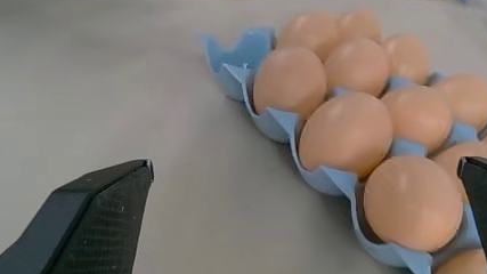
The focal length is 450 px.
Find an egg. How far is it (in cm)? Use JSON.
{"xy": [346, 135], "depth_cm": 21.8}
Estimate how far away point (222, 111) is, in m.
0.28
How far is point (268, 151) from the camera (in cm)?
26.2
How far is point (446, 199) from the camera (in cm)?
19.0
